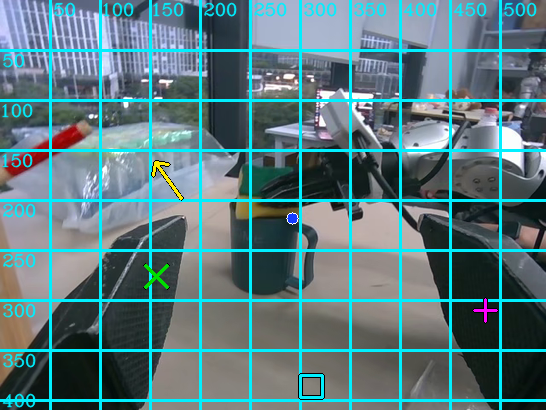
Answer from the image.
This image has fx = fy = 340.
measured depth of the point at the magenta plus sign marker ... 68 millimeters
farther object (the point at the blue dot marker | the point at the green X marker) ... the point at the blue dot marker
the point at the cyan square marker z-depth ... 261 millimeters
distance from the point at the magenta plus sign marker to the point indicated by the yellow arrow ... 536 millimeters
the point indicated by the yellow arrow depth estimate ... 542 millimeters
